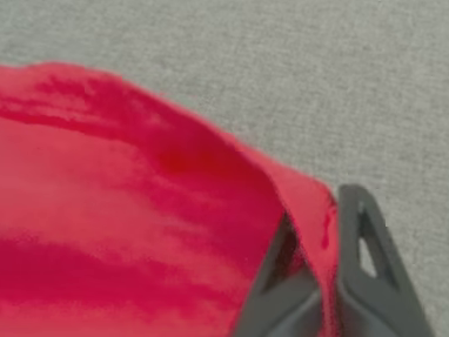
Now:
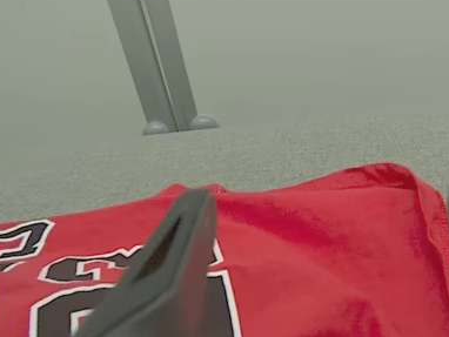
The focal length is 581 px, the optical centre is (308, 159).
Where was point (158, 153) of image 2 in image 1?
out of view
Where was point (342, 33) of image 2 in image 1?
out of view
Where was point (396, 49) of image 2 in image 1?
out of view
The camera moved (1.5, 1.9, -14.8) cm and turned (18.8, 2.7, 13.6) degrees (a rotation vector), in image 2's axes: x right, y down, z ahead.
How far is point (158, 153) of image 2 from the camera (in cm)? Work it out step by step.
Same point in image 1: out of view, so can't triangulate
Estimated depth ≈ 44.4 cm
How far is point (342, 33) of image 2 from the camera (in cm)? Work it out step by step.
Same point in image 1: out of view, so can't triangulate
Estimated depth ≈ 75.1 cm
